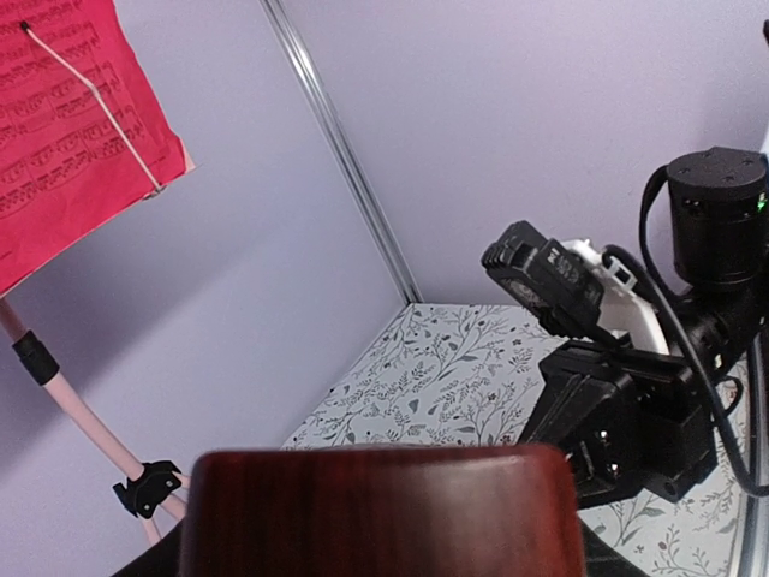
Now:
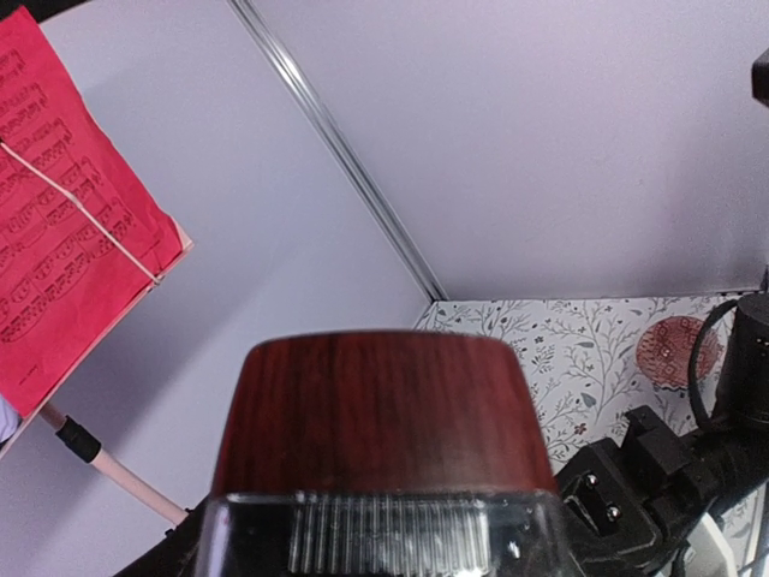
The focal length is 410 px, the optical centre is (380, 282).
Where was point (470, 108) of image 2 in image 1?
[471, 108]
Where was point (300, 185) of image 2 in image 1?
[294, 166]
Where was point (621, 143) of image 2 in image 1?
[614, 154]
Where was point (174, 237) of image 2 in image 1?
[180, 157]
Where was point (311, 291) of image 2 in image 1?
[291, 272]
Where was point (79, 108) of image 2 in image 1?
[111, 18]
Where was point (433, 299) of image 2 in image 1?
[408, 301]
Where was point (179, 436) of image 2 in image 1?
[137, 401]
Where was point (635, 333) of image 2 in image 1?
hidden
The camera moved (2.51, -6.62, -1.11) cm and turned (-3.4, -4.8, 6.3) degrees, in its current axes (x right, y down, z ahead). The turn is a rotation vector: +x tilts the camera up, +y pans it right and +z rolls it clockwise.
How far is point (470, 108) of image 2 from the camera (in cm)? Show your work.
In image 1: (471, 108)
Lens distortion: too large to triangulate
Depth by eye: about 62.1 cm
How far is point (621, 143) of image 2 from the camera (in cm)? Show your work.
In image 1: (614, 154)
Lens distortion: too large to triangulate
Depth by eye: about 51.0 cm
